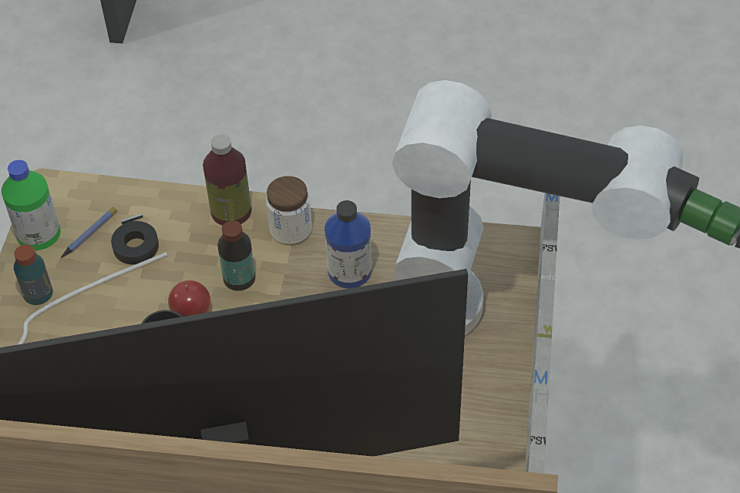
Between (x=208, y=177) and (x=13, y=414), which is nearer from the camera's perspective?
(x=13, y=414)

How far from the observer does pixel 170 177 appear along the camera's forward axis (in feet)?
11.541

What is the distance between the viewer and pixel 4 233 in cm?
342.2

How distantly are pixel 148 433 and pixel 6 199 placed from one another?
615 mm

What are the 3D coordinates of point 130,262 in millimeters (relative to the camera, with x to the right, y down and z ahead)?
(-371, 24, 2262)

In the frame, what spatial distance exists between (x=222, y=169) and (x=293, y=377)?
0.583 m

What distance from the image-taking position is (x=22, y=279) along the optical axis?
85.54 inches

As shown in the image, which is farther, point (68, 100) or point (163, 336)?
point (68, 100)

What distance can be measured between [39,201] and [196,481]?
774 millimetres

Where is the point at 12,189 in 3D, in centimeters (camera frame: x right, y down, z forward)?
(-53.7, -8.6, 219.5)

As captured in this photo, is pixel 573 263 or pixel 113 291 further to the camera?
pixel 573 263

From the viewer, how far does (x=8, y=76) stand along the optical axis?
3736 millimetres

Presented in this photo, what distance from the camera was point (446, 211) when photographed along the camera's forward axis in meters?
1.964

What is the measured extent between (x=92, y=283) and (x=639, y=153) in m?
0.858

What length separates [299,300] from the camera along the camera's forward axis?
1.600 meters

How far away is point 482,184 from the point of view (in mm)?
3485

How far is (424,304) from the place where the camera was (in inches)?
64.89
